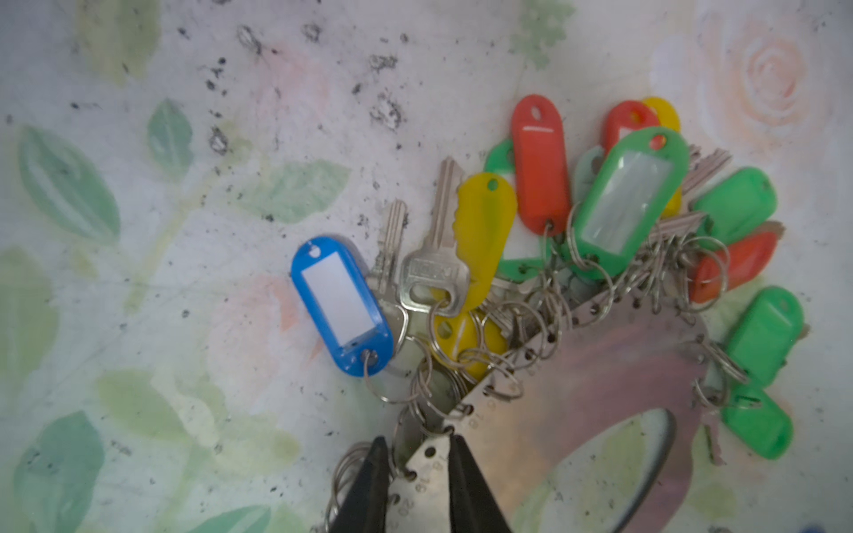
> Say whether the blue tag at 327,276 appears up or down from the yellow tag at 662,108 in the image.
down
> Which way across the photo must the red tag at 537,123 be dragged so that it reaches the green tag at 739,204? Answer right or left.
right
> What horizontal direction, left or right, takes the blue tag at 327,276 to the yellow tag at 662,108 in this picture?
right
> Does the blue tag at 327,276 measure over 5 centimetres across? (Y/N)
N
> On screen, relative to the green tag at 739,204, is the yellow tag at 662,108 up or down?
up
